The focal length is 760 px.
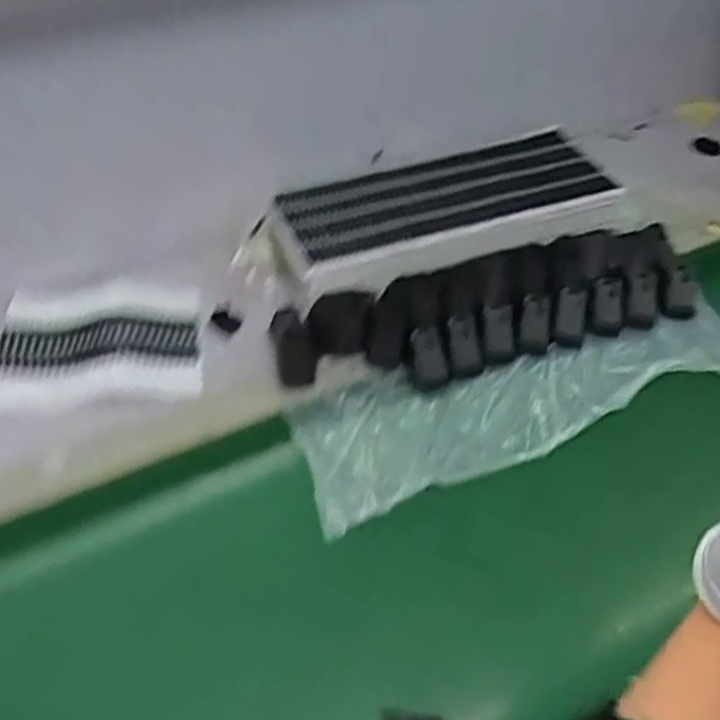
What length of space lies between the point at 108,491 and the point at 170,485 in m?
0.06

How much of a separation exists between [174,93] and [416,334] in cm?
86.5

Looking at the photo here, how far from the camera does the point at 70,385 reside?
0.83 metres

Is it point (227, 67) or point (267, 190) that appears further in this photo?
point (267, 190)

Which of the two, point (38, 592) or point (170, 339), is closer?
point (38, 592)

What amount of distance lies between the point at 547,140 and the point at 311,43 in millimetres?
493

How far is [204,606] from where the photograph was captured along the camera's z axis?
73.1 centimetres

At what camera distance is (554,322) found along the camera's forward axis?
89.9cm

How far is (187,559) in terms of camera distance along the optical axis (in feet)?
2.37

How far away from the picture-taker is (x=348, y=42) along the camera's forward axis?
1304mm

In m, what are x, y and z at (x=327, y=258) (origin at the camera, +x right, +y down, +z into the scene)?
(-0.039, -0.122, 0.908)

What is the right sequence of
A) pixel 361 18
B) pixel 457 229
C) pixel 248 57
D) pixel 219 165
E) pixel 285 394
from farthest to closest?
pixel 219 165 → pixel 248 57 → pixel 361 18 → pixel 457 229 → pixel 285 394

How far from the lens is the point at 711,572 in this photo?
366mm

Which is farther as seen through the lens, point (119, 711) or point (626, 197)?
point (626, 197)

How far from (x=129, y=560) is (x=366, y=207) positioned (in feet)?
1.68

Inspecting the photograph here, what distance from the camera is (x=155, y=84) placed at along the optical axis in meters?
1.46

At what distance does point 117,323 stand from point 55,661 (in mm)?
366

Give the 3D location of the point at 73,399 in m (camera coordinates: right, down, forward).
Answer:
(-0.313, 0.043, 0.824)

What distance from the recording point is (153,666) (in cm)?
73.0

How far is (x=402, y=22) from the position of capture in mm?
1217

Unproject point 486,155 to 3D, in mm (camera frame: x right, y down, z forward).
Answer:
(177, -286, 1057)

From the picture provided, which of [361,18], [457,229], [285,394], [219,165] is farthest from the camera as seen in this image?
[219,165]

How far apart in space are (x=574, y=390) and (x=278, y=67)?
2.942 ft
